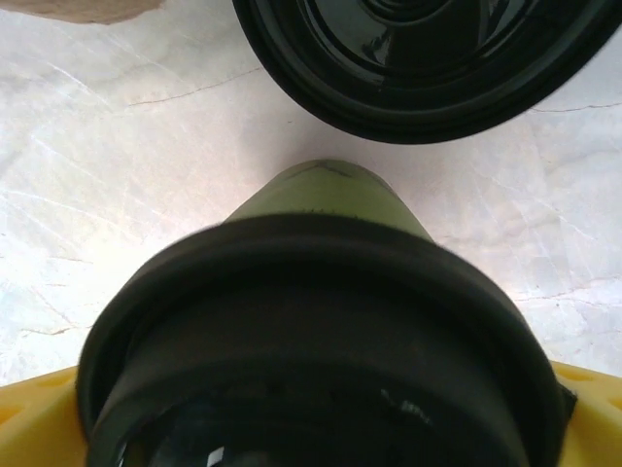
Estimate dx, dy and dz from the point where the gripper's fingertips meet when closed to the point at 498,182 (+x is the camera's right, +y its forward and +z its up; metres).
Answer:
(0.077, 0.063, 0.057)

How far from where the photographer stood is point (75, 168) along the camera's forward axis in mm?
170

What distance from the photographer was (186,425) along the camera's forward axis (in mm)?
52

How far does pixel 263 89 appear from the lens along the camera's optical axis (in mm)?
149

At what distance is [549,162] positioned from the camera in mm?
151

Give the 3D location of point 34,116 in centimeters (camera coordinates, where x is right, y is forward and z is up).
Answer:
(-11.6, 16.1, 5.0)

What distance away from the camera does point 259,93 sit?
0.150 meters

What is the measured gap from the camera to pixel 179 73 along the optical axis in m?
0.149

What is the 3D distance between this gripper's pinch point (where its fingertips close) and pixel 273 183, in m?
0.083

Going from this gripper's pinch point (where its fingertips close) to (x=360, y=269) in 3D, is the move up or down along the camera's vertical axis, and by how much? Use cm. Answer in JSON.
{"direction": "up", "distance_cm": 3.0}

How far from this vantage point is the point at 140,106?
6.13 inches

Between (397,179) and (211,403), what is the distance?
0.419ft

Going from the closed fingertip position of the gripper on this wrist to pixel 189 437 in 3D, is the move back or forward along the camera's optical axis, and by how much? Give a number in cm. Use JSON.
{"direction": "back", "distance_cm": 4.0}

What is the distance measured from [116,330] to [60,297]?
169 millimetres

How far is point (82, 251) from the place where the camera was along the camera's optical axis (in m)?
0.188

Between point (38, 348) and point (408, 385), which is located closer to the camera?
point (408, 385)

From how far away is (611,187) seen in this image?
15.2 cm

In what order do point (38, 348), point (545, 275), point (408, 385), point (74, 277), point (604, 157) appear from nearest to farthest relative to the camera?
point (408, 385) < point (604, 157) < point (545, 275) < point (74, 277) < point (38, 348)

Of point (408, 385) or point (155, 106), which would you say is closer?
point (408, 385)

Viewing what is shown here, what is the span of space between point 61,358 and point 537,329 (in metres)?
0.258

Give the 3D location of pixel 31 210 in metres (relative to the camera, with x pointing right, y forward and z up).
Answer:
(-0.131, 0.181, 0.012)

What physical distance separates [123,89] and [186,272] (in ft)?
0.419

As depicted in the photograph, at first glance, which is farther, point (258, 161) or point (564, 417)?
point (258, 161)

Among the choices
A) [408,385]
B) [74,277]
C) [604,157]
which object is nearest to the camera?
[408,385]

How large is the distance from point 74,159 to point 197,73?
0.070 m

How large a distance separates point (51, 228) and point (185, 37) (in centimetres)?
11.3

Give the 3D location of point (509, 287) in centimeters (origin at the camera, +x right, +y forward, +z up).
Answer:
(9.4, 17.5, -2.4)
